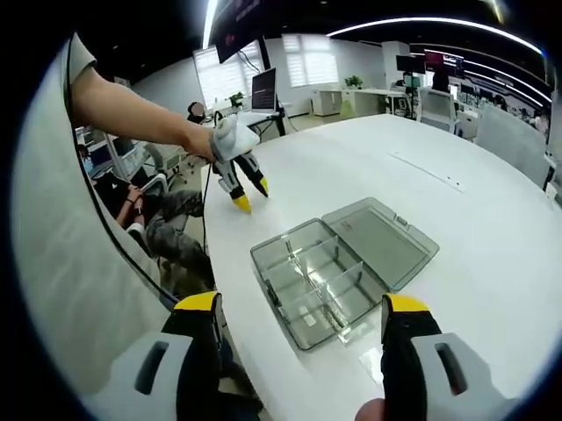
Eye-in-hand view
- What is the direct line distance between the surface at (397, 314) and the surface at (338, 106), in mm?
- Best guess: 5097 mm.
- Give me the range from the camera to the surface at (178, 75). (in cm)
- I'd say 269.2 cm.
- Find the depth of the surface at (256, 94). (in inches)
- Close to 36.5 in.
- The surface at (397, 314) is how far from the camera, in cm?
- It's about 7.6 cm away.
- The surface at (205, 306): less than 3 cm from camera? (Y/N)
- N
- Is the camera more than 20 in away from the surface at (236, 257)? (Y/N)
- N
